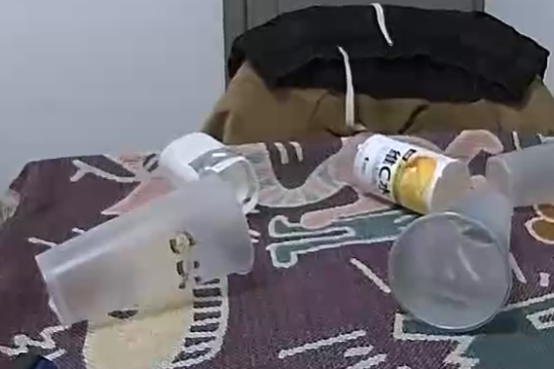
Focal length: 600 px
### check: width of the long cup @ (189, 236) < 18 cm?
Yep

